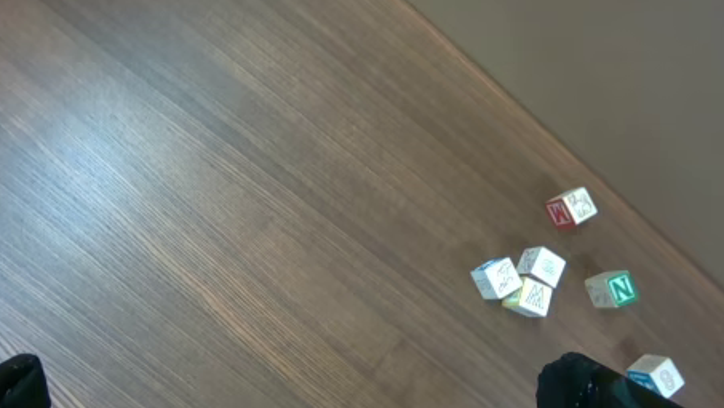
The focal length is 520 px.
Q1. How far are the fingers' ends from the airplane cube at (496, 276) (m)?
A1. About 0.438 m.

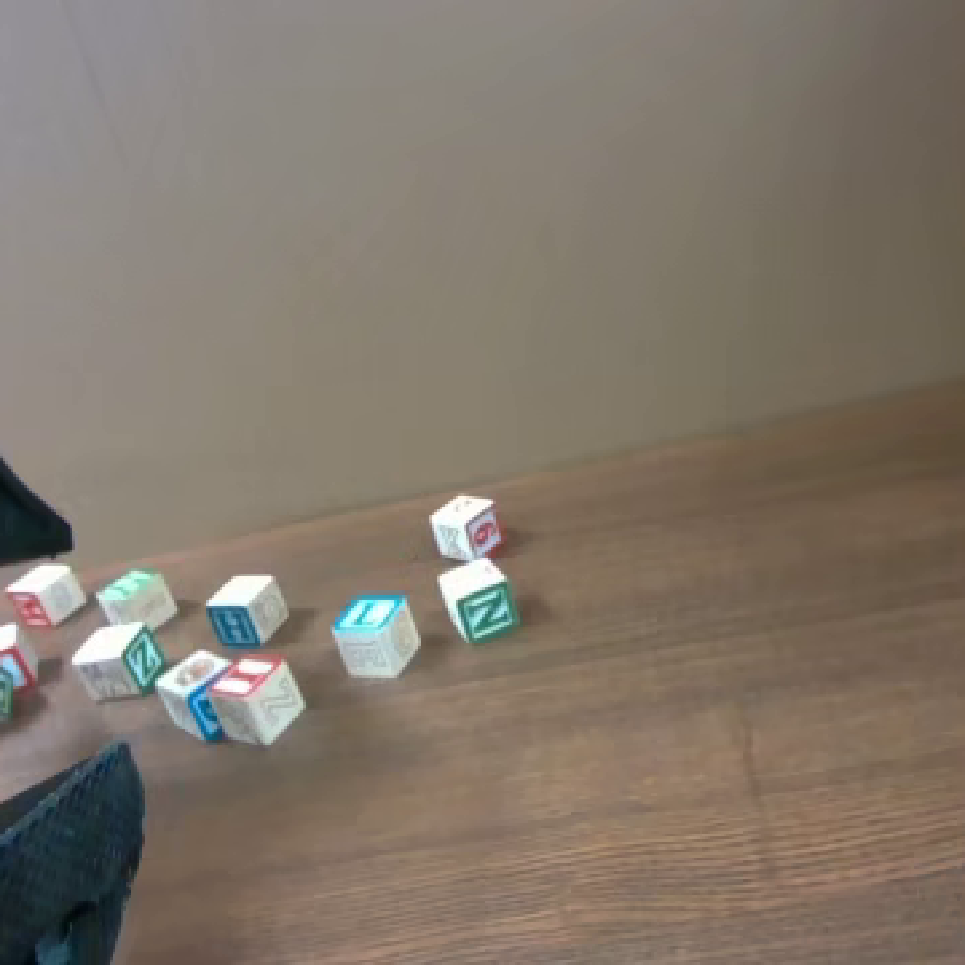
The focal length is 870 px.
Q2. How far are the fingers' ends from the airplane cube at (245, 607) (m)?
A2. About 0.433 m.

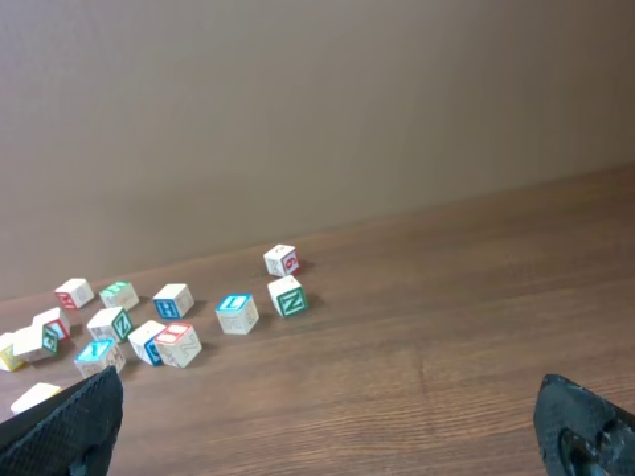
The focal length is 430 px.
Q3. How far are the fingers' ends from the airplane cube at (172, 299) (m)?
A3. About 0.433 m.

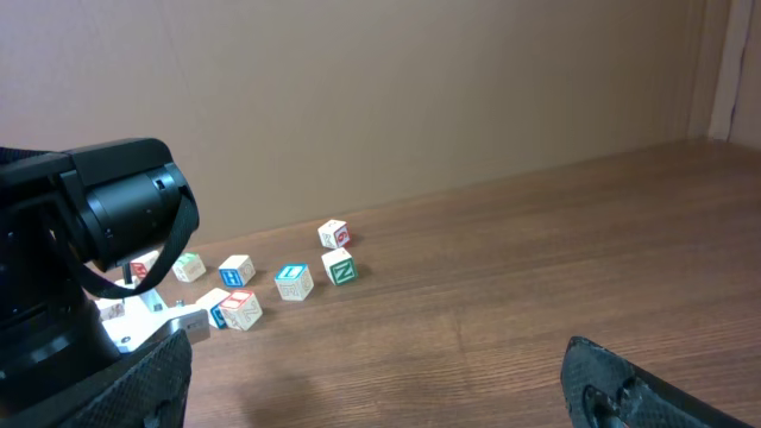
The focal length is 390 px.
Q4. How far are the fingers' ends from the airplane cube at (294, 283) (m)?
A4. About 0.357 m.

